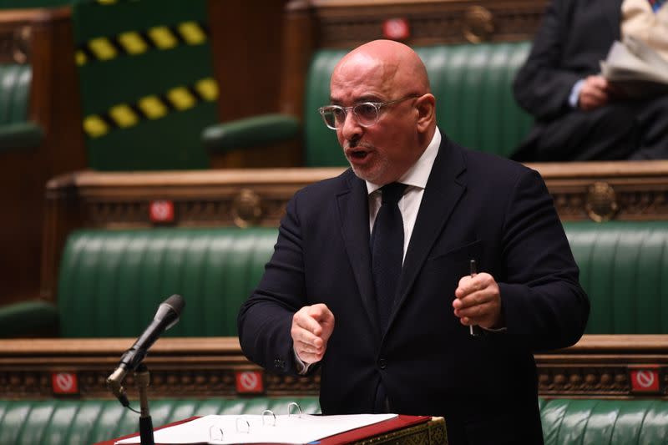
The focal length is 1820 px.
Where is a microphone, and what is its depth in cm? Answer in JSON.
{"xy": [144, 343], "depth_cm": 262.9}
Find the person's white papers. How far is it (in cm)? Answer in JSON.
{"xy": [261, 432], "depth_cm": 271.2}
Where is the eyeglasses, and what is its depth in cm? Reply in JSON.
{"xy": [358, 111], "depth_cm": 294.5}
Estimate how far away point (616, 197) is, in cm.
412.7
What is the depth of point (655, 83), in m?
4.155
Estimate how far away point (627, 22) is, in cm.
437.2
